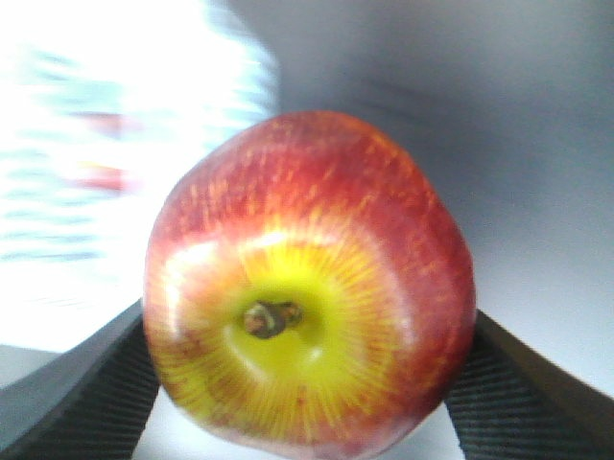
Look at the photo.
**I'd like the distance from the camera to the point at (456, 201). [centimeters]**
About 31.8 cm from the camera.

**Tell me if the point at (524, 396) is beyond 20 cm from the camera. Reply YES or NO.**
NO

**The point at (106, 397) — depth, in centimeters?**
Depth: 8.9 cm.

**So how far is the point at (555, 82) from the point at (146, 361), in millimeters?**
Roughly 305 mm.

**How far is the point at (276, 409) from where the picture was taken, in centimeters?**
The camera is 7.1 cm from the point at (276, 409).

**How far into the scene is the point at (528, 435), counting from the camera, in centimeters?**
About 8.4 cm.

